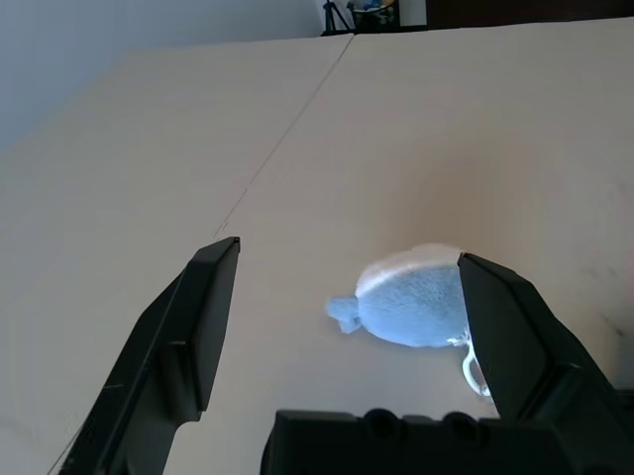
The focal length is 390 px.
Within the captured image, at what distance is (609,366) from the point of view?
0.24m

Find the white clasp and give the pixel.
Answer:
[473, 367]

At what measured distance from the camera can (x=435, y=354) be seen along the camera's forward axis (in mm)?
272

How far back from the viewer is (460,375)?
256 millimetres
